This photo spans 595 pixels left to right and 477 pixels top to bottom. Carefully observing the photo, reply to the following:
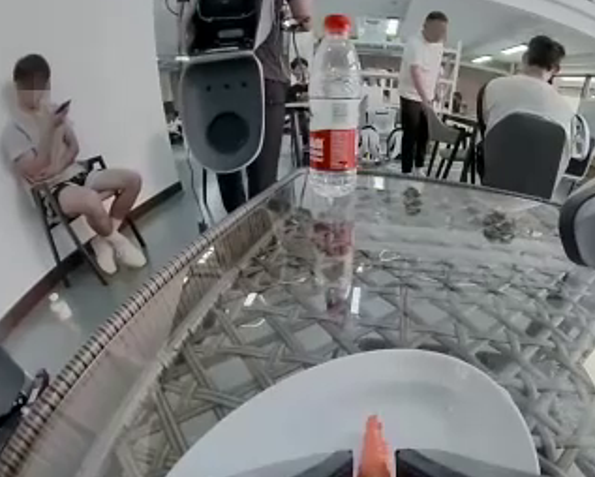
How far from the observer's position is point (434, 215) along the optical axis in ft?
1.19

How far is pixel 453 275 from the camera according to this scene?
9.21 inches

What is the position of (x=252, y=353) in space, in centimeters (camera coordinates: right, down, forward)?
(-3.1, 7.1, 17.3)

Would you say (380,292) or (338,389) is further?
(380,292)

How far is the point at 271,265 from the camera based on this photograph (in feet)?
0.87

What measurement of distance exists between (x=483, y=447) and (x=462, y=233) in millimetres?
273

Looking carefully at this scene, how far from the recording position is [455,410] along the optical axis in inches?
4.25

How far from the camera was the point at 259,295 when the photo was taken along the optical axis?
22.7 centimetres

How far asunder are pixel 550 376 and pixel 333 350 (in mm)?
151

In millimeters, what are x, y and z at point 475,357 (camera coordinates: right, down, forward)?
(115, 74, 148)

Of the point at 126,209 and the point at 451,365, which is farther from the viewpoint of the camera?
the point at 126,209

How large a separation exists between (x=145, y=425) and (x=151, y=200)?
9.401 feet

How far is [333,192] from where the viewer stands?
39.7cm

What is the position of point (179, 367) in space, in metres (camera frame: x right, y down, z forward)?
(-0.078, 0.076, 0.167)

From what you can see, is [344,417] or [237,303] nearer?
[344,417]

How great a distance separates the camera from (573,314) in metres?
0.17

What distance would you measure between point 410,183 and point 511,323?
34.9 cm

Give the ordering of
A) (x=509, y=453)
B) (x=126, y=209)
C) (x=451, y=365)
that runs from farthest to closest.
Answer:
1. (x=126, y=209)
2. (x=451, y=365)
3. (x=509, y=453)

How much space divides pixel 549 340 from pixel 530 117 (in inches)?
55.49

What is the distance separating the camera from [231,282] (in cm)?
24.5

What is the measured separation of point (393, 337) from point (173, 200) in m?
3.02

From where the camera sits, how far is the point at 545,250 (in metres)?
0.27

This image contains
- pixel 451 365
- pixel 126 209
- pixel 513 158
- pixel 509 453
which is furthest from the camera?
pixel 126 209
